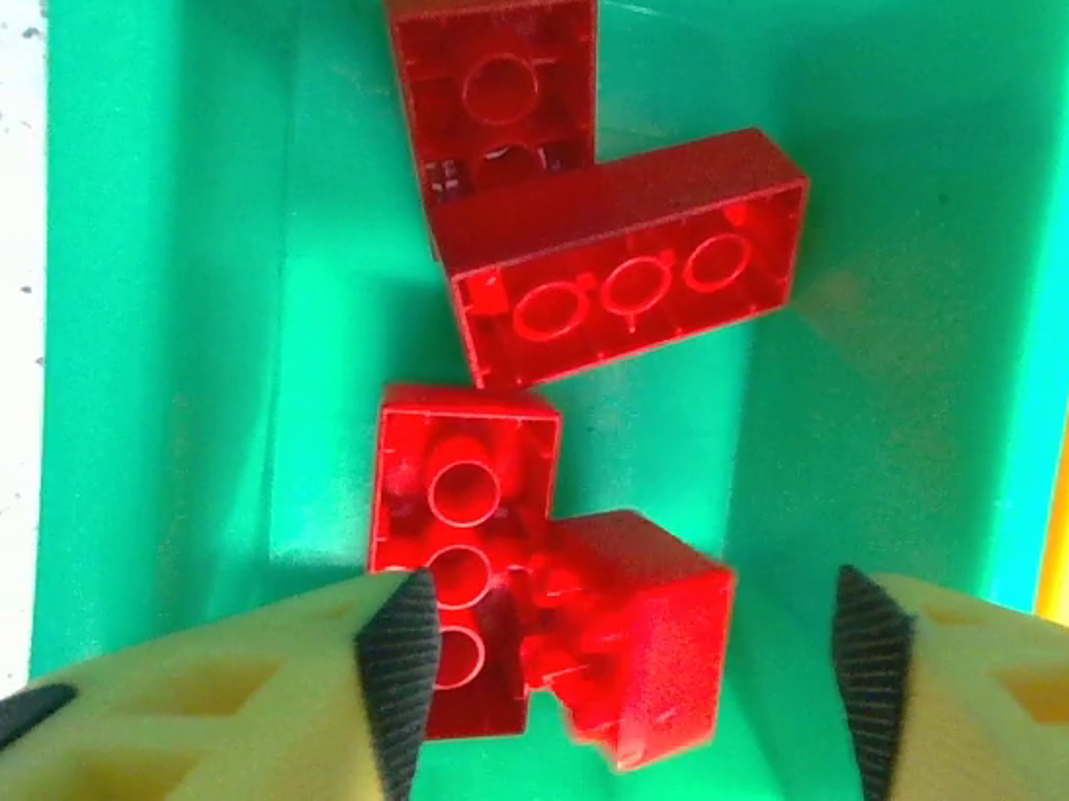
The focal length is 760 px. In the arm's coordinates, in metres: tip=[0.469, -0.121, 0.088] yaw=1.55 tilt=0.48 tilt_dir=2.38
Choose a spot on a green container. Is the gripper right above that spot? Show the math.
Green container: at (880, 98)
Where the gripper would land: (549, 486)
Error right in the image ≈ 0.056 m
Error up in the image ≈ 0.069 m
Image right, in the arm's axes = (cos(yaw), sin(yaw)) = (cos(1.55), sin(1.55)) = (0.021, 1.000)
Image up, in the arm's axes = (-sin(yaw), cos(yaw)) = (-1.000, 0.021)
Move = error right * image right + error up * image up = 0.056 * (0.021, 1.000) + 0.069 * (-1.000, 0.021) = (-0.068, 0.057) m
Target = tip + move = (0.469, -0.121) + (-0.068, 0.057) = (0.401, -0.064) m
Length of the move = sqrt((-0.068)^2 + 0.057^2) = 0.089 m
Lined up (within 0.02 m)? 0.089 >= 0.02, so no
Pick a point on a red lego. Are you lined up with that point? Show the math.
Red lego: at (636, 635)
Where the gripper would land: (549, 486)
Error right in the image ≈ 0.011 m
Error up in the image ≈ -0.022 m
Image right, in the arm's axes = (cos(yaw), sin(yaw)) = (cos(1.55), sin(1.55)) = (0.021, 1.000)
Image up, in the arm's axes = (-sin(yaw), cos(yaw)) = (-1.000, 0.021)
Move = error right * image right + error up * image up = 0.011 * (0.021, 1.000) + (-0.022) * (-1.000, 0.021) = (0.022, 0.011) m
Target = tip + move = (0.469, -0.121) + (0.022, 0.011) = (0.491, -0.110) m
Length of the move = sqrt(0.022^2 + 0.011^2) = 0.025 m
Lined up (within 0.02 m)? 0.025 >= 0.02, so no
